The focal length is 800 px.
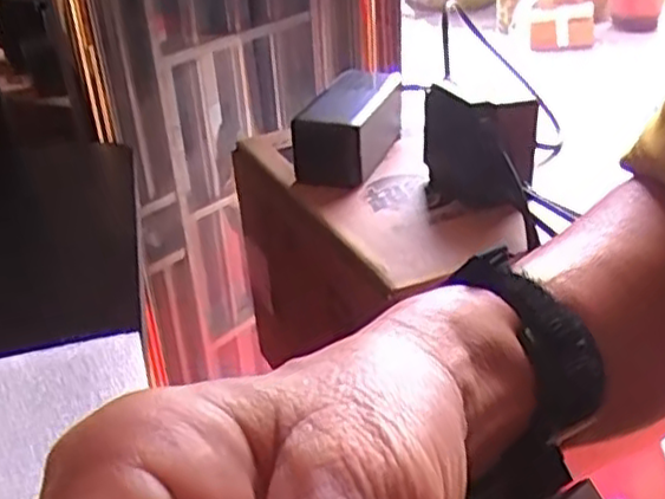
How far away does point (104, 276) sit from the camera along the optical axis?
0.713 meters

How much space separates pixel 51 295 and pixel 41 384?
402 mm

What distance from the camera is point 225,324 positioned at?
3.146 ft

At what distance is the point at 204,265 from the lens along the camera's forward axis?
33.60 inches

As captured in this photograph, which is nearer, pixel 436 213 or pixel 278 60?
pixel 436 213

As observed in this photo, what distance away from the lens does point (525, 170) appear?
54.0 cm

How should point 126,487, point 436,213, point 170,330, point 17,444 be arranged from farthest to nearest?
point 170,330
point 436,213
point 17,444
point 126,487

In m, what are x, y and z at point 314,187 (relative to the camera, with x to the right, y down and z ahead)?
(-0.013, -0.045, 0.584)

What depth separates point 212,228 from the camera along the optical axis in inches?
32.51

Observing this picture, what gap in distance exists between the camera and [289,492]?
0.408 feet

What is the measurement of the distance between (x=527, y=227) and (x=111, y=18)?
1.195 ft

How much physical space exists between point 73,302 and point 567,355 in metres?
0.573

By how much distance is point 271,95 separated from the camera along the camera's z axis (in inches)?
34.51

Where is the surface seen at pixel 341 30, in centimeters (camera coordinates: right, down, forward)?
(1.1, -25.7, 93.3)

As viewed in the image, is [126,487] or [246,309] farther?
[246,309]

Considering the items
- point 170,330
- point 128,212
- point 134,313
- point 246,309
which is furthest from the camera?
point 246,309

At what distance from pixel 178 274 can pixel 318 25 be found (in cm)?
30.5

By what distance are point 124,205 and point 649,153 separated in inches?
17.38

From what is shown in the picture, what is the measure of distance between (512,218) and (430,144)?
0.106 meters

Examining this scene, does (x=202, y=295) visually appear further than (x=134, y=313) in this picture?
Yes

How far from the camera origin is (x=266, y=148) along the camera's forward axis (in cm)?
67.6

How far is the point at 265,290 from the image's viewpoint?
0.752 meters

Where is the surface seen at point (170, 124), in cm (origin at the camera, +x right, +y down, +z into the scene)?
(-16.1, -12.4, 80.3)
